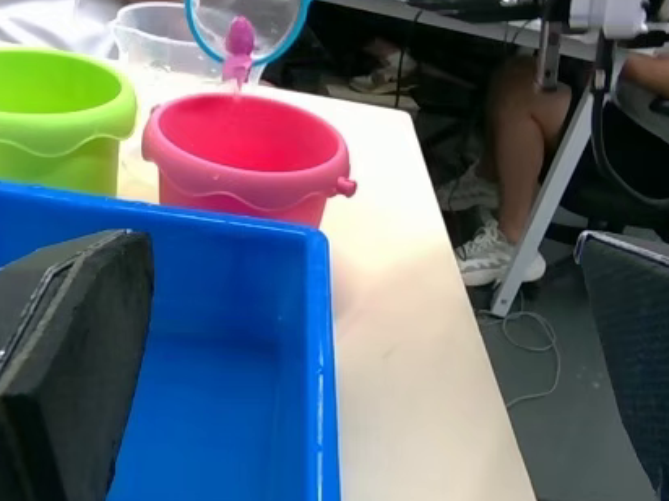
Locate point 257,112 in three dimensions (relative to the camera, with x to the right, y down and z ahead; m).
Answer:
(-0.050, -0.088, 0.413)

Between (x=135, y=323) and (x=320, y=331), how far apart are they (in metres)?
0.167

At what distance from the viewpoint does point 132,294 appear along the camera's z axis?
8.7 centimetres

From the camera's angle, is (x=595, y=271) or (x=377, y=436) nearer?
(x=595, y=271)

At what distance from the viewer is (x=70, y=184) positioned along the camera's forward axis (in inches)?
13.85

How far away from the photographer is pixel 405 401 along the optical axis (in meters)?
0.342

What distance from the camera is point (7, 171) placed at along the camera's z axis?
33.0 cm

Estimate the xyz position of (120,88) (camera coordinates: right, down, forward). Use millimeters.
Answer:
(-127, -96, 380)

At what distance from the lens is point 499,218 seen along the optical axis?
1654 mm

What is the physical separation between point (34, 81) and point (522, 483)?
0.373 metres

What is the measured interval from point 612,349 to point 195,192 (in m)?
0.269

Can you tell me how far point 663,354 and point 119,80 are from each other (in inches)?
14.54

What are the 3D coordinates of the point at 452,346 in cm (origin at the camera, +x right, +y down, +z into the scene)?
(7.1, 5.8, 39.0)

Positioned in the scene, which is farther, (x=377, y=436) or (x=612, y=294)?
(x=377, y=436)

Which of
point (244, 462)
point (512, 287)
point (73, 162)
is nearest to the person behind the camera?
point (244, 462)

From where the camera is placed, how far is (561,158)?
1.454 m

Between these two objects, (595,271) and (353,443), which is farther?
(353,443)

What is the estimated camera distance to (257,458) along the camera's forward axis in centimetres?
27.5

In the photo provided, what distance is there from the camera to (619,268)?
88 millimetres

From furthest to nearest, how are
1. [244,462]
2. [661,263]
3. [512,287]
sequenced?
[512,287]
[244,462]
[661,263]

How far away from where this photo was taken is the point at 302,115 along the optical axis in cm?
40.3

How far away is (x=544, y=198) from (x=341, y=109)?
96.1cm

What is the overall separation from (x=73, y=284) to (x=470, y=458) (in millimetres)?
285
